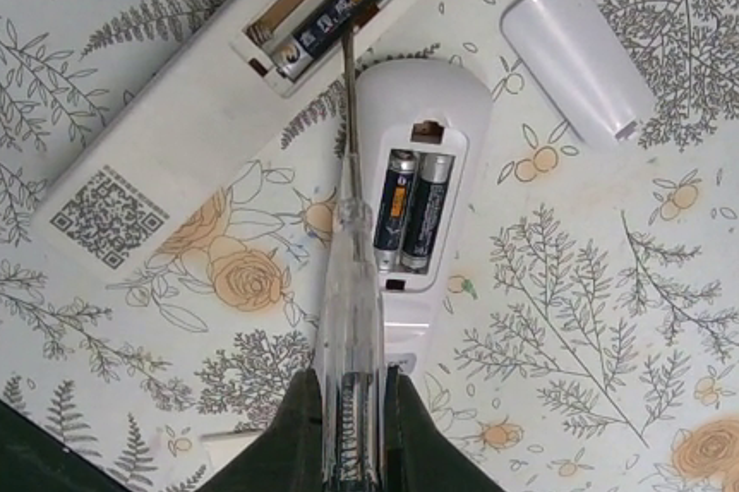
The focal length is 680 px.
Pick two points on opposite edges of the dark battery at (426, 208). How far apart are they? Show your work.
Actual size ~ 4.2 cm
Endpoints: (413, 270), (438, 154)
Apparent size = sqrt((438 - 413)**2 + (270 - 154)**2) = 119 px
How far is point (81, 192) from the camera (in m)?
0.206
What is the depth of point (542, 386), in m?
0.304
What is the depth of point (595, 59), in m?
0.218
